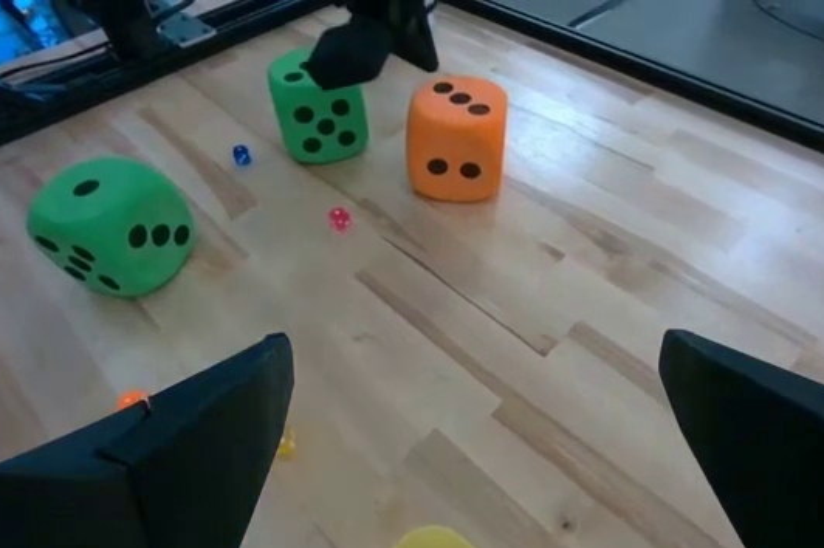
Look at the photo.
Which side of the teal die at column 319, row 115, left or right from the camera's view, is nearer to the soft orange-red die at column 457, row 110 for a hand to reach in? Format: JSON

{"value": "right"}

Which side of the soft orange-red die at column 457, row 110, left or right, should a spoon go if it must sit between the soft orange-red die at column 457, row 110 and the teal die at column 319, row 115 in the picture? Format: JSON

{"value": "left"}

